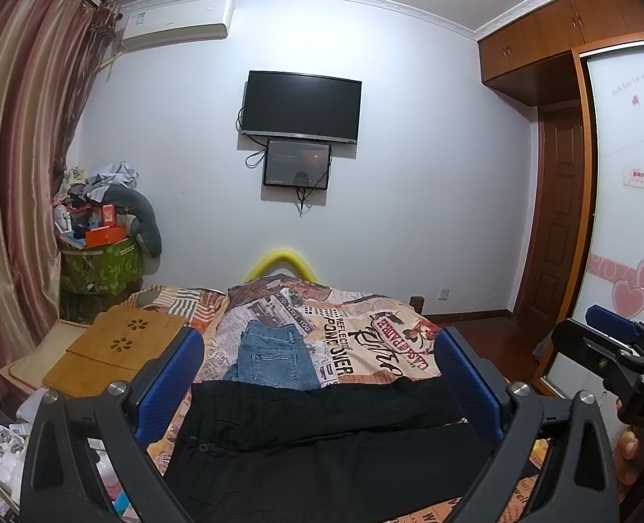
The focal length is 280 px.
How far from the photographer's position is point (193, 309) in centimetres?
109.1

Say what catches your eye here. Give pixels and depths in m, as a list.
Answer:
- newspaper-print patchwork quilt [363, 344]: 0.818 m

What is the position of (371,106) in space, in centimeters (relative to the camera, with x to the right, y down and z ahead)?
(34.0, -104.3, 164.7)

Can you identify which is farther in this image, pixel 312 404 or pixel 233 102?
pixel 233 102

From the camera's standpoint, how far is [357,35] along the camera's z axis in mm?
1486

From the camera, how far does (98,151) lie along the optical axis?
4.638 ft

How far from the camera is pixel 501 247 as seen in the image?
6.862 feet

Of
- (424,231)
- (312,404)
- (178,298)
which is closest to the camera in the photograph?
(312,404)

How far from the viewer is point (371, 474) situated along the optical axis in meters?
0.32

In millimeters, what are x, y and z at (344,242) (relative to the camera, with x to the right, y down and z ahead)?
(152, -131, 1867)

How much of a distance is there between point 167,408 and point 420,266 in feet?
6.83

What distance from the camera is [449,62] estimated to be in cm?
160.8

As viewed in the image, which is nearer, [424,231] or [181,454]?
[181,454]

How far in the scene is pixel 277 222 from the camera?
5.811ft

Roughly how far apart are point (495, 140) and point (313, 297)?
6.650 feet

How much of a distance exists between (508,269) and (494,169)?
936 mm

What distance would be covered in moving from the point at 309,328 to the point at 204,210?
47.32 inches

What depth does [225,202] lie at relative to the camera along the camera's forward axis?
5.538 ft
